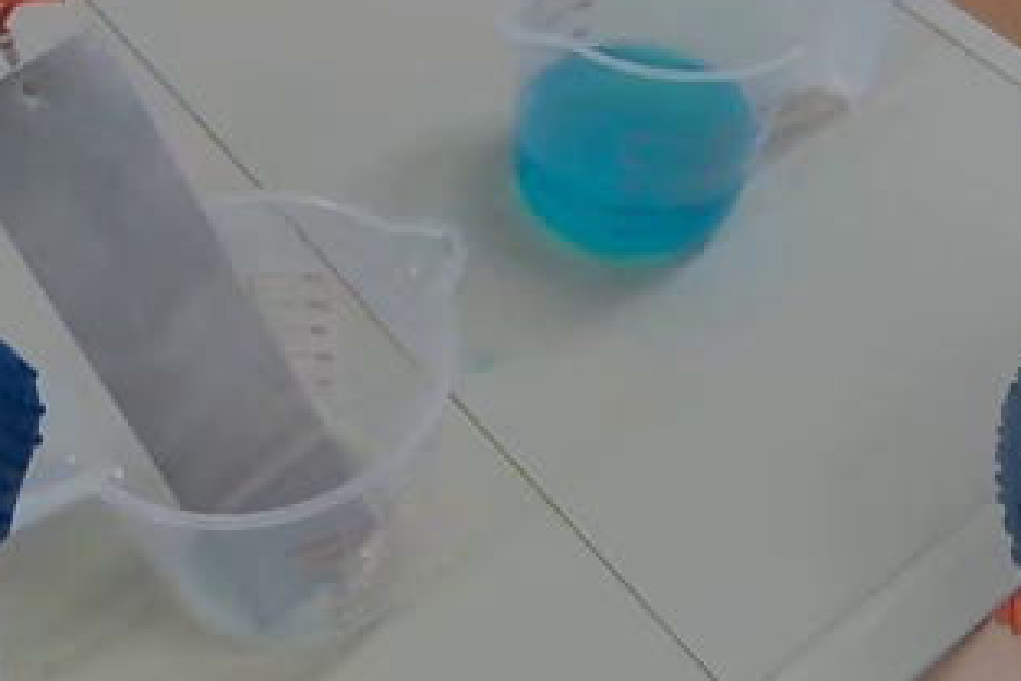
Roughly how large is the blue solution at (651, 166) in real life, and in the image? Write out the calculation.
Physical span ≈ 7.3 cm
Opposite edges: (517, 141), (742, 183)
Span in the image = √((742 − 517)² + (183 − 141)²) = 229 px
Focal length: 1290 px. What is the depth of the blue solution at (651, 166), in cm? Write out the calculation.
Distance = focal length × physical span / span in the image = 1290 × 7.3 / 229 = 41.1 cm
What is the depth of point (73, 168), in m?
0.29
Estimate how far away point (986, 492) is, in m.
0.37
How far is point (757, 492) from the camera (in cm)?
37.0
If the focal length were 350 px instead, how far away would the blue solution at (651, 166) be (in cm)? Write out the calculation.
Distance = focal length × physical span / span in the image = 350 × 7.3 / 229 = 11.2 cm
